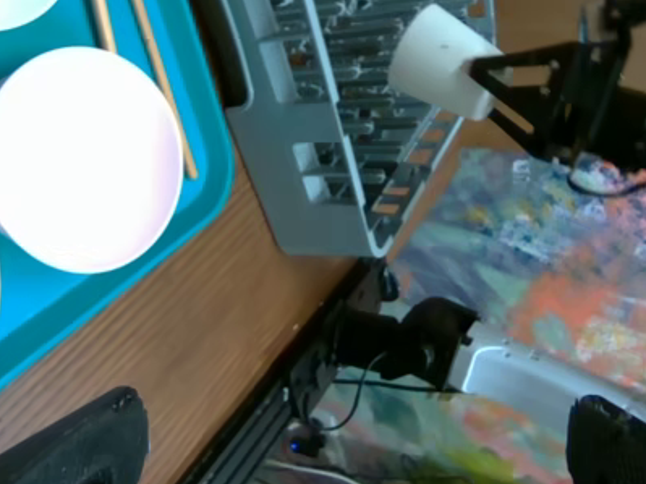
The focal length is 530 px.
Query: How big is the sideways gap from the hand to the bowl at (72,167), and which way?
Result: 16.9 centimetres to the left to line up with the bowl at (72,167).
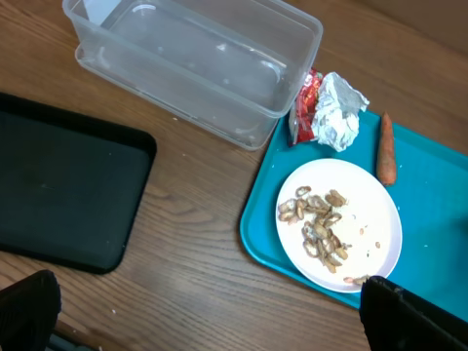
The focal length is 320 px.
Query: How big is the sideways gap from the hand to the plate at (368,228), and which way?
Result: 22.4 centimetres to the right to line up with the plate at (368,228).
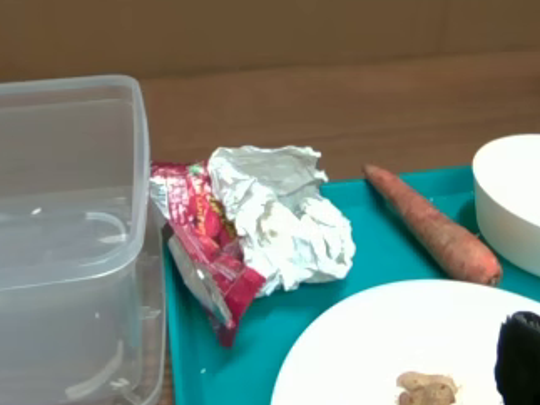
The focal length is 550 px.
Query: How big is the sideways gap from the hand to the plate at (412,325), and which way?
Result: 9.2 centimetres to the right to line up with the plate at (412,325).
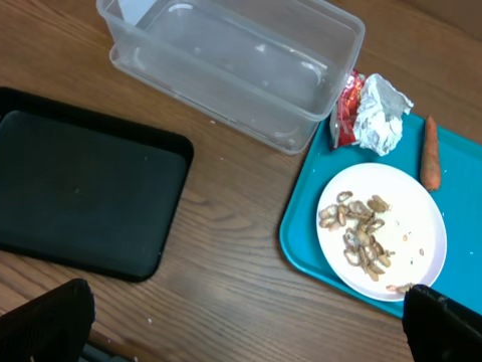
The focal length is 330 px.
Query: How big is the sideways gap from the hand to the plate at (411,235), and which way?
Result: 22.3 centimetres to the right to line up with the plate at (411,235).
